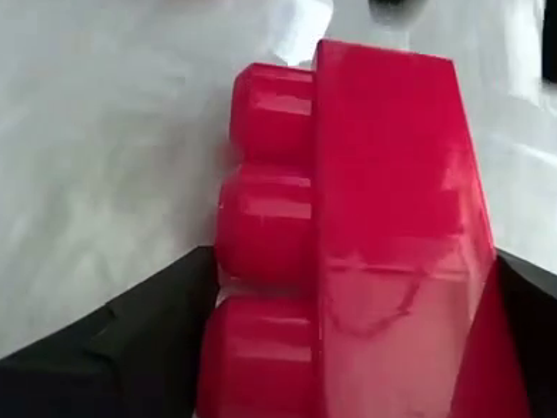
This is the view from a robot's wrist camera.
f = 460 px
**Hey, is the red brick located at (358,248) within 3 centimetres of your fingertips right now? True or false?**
True

